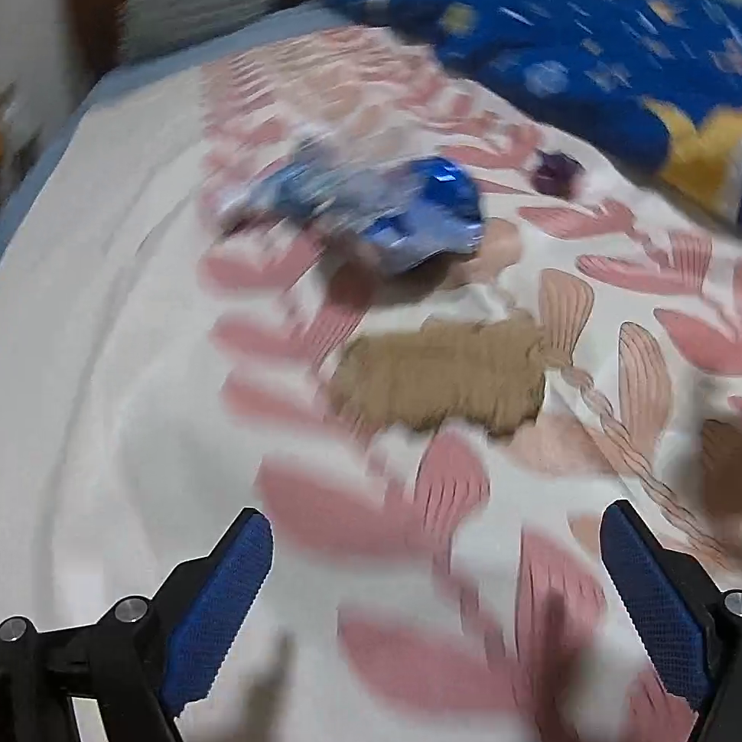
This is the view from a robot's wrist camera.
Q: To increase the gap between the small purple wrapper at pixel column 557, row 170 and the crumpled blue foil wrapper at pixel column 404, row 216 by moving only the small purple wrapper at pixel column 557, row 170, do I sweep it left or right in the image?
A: Right.
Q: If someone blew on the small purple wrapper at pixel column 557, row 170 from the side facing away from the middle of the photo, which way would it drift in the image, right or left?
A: Left.
